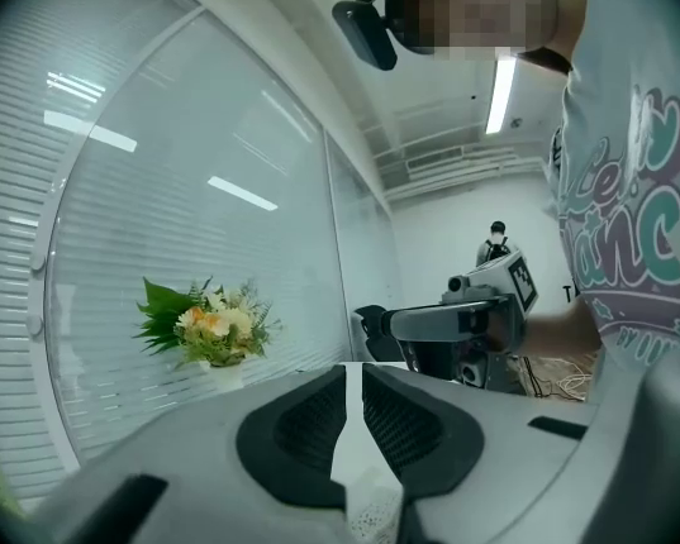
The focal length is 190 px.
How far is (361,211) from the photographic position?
5.507 feet

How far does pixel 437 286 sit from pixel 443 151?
6.842 ft

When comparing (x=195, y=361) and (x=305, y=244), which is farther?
(x=305, y=244)

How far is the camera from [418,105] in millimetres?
1913

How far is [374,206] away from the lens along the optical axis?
7.345 ft

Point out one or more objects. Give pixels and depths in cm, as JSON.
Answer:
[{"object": "flower bouquet", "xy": [209, 320], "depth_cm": 22.9}]

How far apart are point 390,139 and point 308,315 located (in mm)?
2938

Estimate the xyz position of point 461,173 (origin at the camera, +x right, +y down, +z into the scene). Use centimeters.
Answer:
(185.1, -152.0, 243.1)

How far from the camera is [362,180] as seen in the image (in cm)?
196.1

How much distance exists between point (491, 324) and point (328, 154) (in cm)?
143.8

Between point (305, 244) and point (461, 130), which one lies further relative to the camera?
point (461, 130)

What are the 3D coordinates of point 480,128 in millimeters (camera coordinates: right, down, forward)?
(1990, -2082, 1955)

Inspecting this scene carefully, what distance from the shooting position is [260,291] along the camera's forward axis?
0.561 metres

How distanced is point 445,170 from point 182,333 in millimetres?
3381

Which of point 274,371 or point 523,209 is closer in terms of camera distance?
point 274,371

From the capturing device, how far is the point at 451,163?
2.455 metres

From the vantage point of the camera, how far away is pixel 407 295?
2.974 metres

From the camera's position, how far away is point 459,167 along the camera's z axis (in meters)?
2.424
